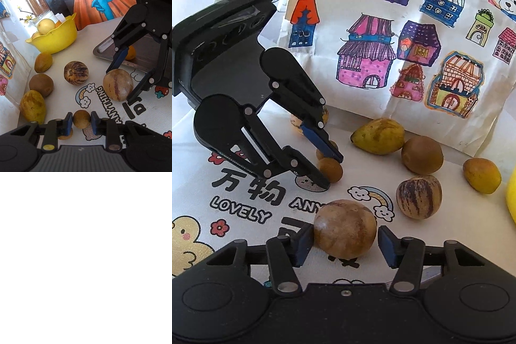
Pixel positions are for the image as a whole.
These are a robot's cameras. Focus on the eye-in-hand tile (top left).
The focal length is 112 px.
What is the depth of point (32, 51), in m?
0.407
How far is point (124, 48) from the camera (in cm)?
16.4
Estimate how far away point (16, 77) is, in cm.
23.9
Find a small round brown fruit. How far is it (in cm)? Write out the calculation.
Location: (81, 118)
Endpoints: (81, 109), (81, 129)
Size in the image = 129 − 109 = 20 px
Real size ≈ 2.8 cm
Distance from the camera = focal length × real size ÷ size in the image = 112 × 2.8 ÷ 20 = 15.7 cm
